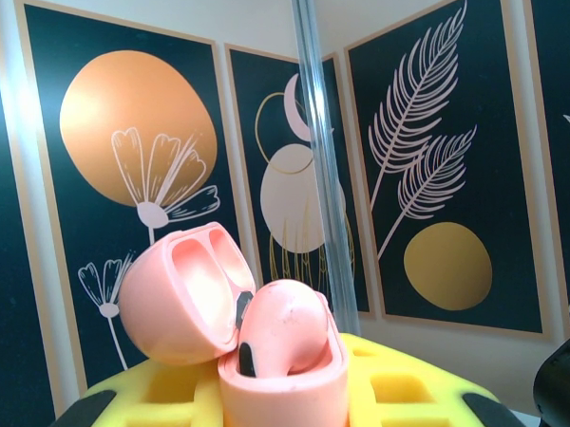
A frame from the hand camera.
The segment joining the pink charging case near <281, 397> and the surface at <446, 158> has a length of 75.4 centimeters.
Of the surface at <491, 65> and the surface at <61, 130>, the shallower in depth is the surface at <61, 130>.
In the real scene, the surface at <438, 311> and the surface at <518, 369> are separated by 16.6 centimeters, point to point.
Measured in 3D, the distance from the surface at <61, 130> to the surface at <363, 281> is 68.9 centimeters.
